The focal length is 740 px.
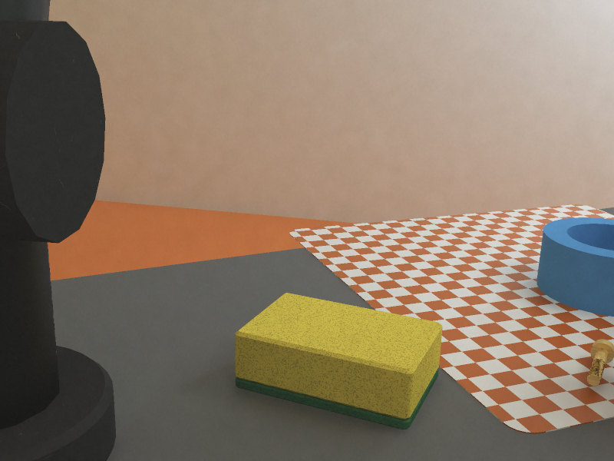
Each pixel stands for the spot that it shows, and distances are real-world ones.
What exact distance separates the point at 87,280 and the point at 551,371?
0.375 metres

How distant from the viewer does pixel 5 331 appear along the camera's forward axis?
0.340 metres

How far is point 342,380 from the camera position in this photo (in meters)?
0.429

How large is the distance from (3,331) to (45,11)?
149mm

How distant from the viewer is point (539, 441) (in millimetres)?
416

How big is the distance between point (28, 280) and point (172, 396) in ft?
0.459

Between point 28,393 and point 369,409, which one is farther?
point 369,409

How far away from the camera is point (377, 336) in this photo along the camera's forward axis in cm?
45.0

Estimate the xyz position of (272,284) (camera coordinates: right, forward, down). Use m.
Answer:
(-0.030, 0.628, 0.046)

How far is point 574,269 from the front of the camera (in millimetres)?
589

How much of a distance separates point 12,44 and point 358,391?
258 mm

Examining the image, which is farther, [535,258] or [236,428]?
[535,258]

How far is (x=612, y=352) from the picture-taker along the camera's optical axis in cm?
50.0

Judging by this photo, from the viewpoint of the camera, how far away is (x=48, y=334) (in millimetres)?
367

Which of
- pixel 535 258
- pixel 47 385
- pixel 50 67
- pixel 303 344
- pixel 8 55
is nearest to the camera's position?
pixel 8 55

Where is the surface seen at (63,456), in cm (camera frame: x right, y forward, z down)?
(-11.4, 34.7, 10.5)

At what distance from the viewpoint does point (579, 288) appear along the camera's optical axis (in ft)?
1.933
